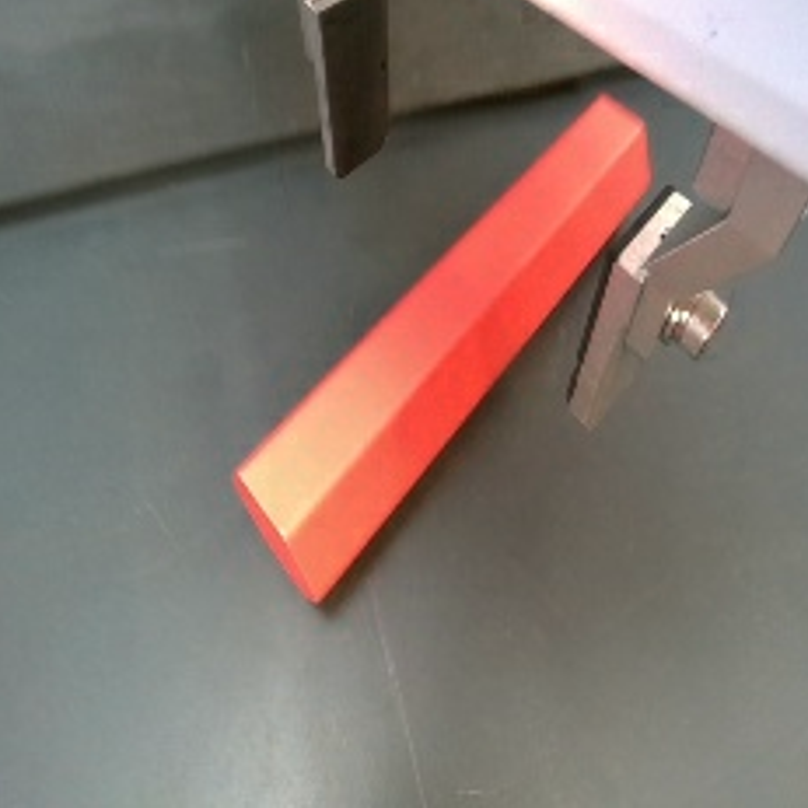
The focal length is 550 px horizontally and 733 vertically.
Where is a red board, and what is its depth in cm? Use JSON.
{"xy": [334, 473], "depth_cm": 12.2}
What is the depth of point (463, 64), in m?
0.216
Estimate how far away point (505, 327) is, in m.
0.151
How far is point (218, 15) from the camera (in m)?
0.192
